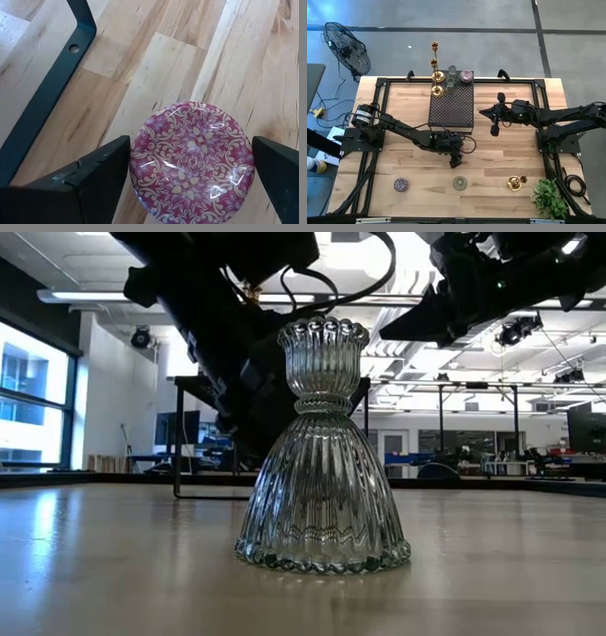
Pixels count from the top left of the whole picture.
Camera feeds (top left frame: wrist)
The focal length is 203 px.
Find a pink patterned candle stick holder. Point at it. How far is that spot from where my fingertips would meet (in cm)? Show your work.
Where the fingertips would meet: at (192, 150), depth ≈ 11.0 cm
Pink patterned candle stick holder: at (190, 159), depth ≈ 9.2 cm
Forward = object depth − fingertip depth = 9.2 − 11.0 = -1.8 cm
Right of the fingertips ≈ -0.2 cm
Down from the fingertips ≈ 0.2 cm
Straight-line distance = √(forward² + right² + down²) = √((-1.8)² + (-0.2)² + 0.2²) = 1.8 cm
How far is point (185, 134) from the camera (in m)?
0.095
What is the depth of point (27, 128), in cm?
12.5
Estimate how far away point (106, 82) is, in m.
0.136
